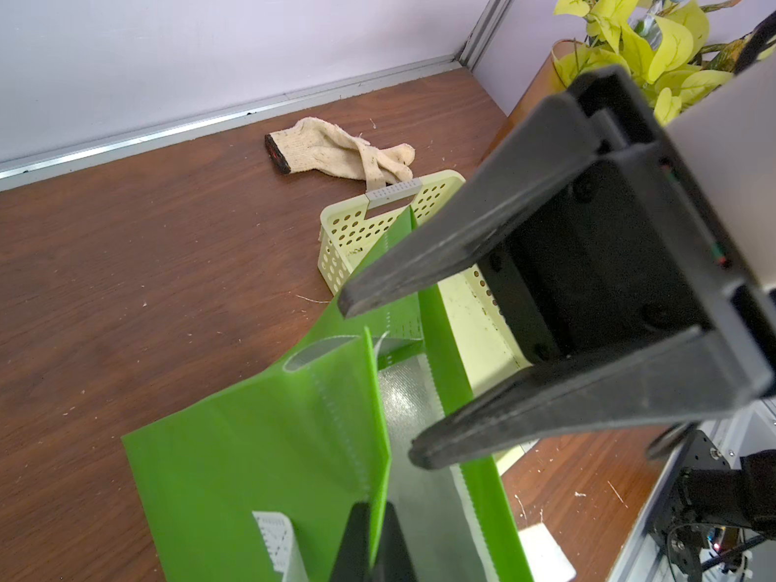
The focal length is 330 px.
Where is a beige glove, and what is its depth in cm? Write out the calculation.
Position in the image: (339, 149)
Opposite edges: (265, 139), (410, 167)
Apparent size = √((410 − 265)² + (167 − 139)²) = 148 px
Real size ≈ 21.0 cm
Distance from the camera = focal length × real size / apparent size = 330 × 21.0 / 148 = 46.8 cm
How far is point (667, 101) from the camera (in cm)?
34.9
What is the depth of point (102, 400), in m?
0.303
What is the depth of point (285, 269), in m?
0.403
